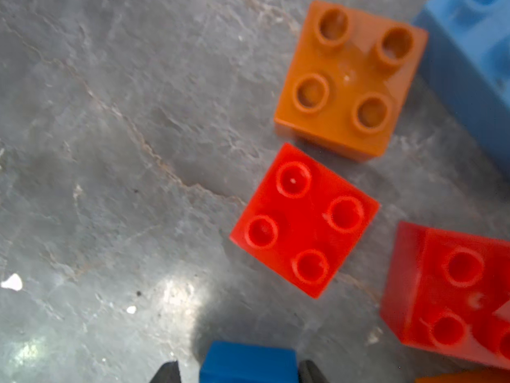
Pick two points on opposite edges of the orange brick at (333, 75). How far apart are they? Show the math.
Real size ≈ 3.1 cm
Endpoints: (292, 62), (405, 99)
Size in pixels = sqrt((405 - 292)^2 + (99 - 62)^2) = 119 px
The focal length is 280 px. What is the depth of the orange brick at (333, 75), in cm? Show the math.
Depth = focal length * real size / size in pixels = 280 * 3.1 / 119 = 7.3 cm
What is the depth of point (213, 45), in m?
0.098
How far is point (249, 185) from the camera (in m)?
0.100
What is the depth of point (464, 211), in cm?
8.9
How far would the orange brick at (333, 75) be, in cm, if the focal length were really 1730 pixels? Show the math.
Depth = focal length * real size / size in pixels = 1730 * 3.1 / 119 = 45.1 cm
